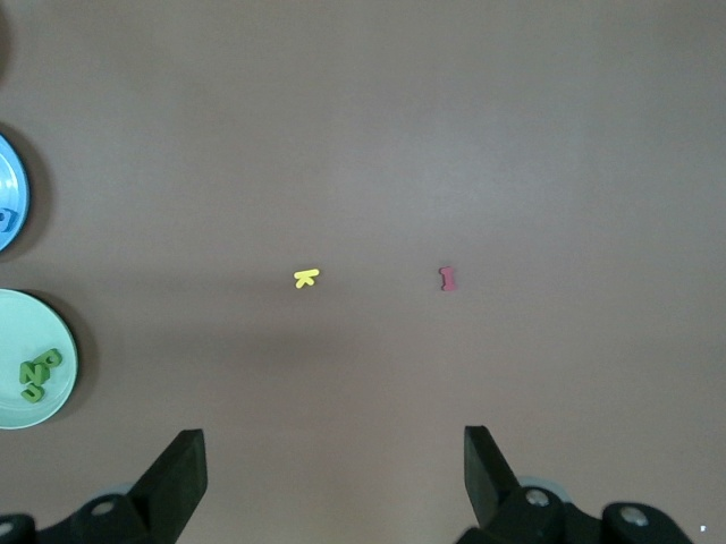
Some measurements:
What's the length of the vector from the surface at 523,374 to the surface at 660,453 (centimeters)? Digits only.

23.6

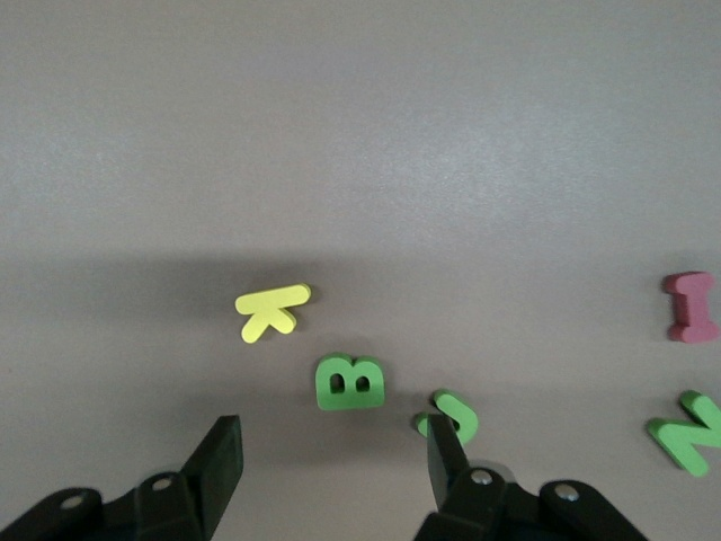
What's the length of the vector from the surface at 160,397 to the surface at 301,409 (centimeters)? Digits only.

6.7

